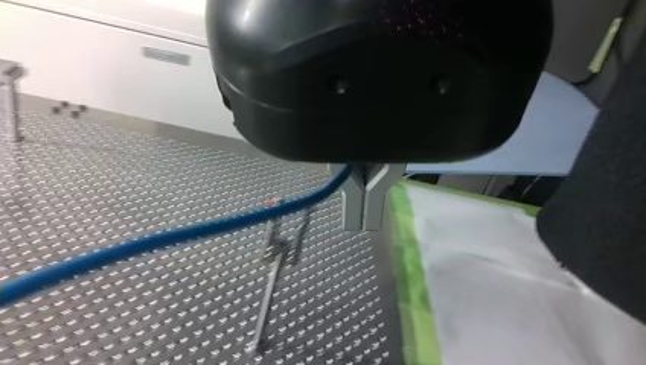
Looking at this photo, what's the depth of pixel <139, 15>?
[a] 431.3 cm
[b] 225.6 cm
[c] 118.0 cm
c

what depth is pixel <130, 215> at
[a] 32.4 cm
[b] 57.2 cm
b

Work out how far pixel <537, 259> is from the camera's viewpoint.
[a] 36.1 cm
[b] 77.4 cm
b

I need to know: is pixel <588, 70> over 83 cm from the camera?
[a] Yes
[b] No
a

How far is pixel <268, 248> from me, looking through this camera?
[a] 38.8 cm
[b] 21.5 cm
a

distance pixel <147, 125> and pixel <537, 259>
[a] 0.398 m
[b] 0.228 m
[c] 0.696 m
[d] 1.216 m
c

